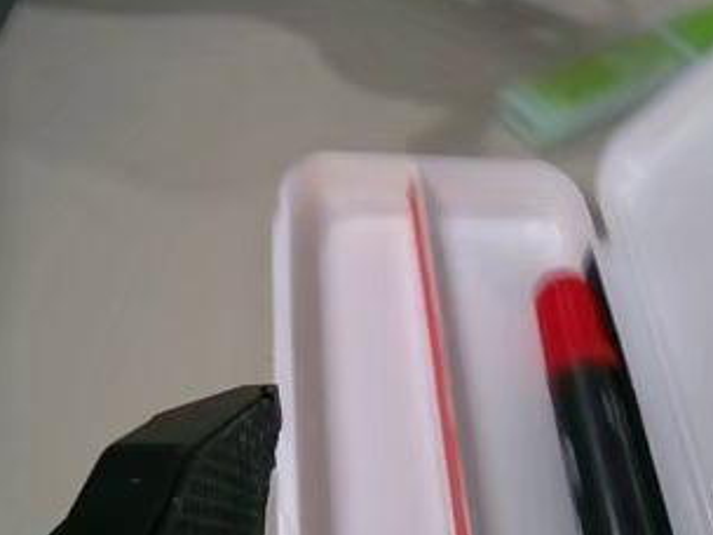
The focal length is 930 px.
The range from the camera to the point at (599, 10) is 13.3 in.
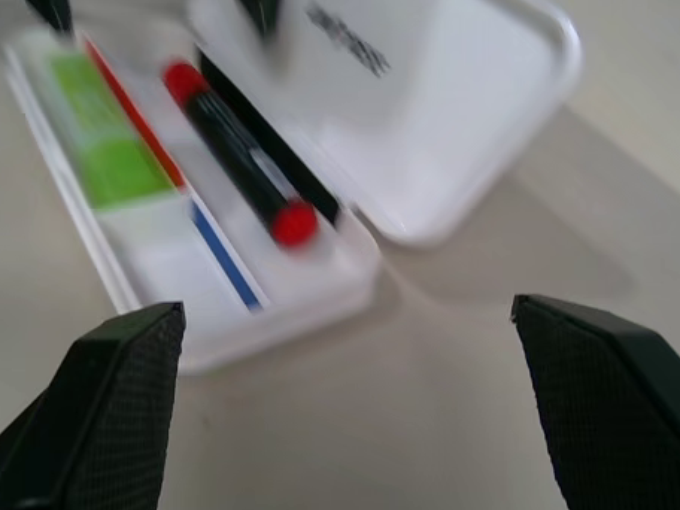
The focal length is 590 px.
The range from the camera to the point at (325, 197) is 8.7 in.
